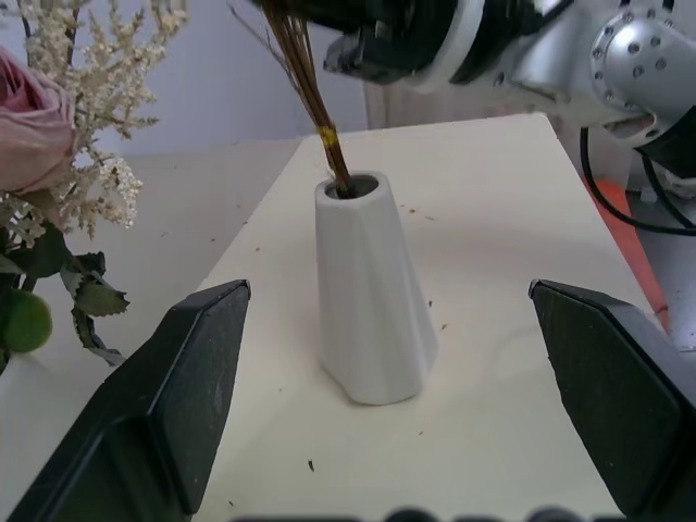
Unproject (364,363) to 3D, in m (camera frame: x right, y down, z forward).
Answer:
(0.010, 0.062, 0.264)

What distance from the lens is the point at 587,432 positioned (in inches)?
3.18

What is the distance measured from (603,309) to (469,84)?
0.610 ft

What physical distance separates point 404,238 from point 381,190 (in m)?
0.036

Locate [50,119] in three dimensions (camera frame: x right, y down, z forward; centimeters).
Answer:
(-8.2, -4.0, 11.6)

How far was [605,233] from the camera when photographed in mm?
390

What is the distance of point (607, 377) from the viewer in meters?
0.074

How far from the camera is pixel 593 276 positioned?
34.6 centimetres

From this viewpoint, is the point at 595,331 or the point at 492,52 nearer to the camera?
the point at 595,331

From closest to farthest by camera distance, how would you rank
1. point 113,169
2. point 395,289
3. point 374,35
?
point 113,169 → point 374,35 → point 395,289

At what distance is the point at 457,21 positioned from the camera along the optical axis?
0.188 metres

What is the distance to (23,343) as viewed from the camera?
0.549 ft

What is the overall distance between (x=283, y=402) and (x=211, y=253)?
0.236m

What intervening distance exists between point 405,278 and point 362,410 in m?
0.099

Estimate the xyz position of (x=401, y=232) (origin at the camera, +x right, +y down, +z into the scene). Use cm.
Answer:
(3.0, -1.8, 23.7)

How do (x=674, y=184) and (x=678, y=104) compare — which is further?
(x=674, y=184)

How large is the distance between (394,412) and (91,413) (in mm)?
241

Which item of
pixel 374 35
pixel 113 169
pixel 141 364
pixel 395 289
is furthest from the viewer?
pixel 395 289

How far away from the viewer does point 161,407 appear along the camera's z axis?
5.9cm

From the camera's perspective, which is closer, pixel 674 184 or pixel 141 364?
pixel 141 364

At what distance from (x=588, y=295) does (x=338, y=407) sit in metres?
0.229

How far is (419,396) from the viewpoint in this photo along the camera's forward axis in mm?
284

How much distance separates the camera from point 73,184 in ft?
0.490
